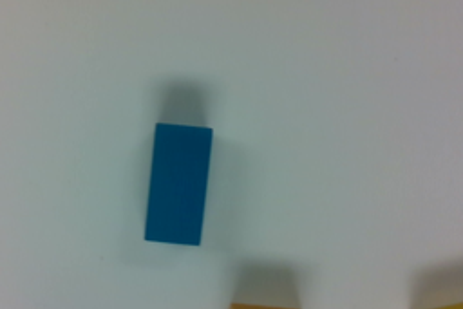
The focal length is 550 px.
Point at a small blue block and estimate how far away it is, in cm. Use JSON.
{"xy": [179, 165], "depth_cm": 28.0}
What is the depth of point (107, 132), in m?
0.305
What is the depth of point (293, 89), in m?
0.304
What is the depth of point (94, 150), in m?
0.305
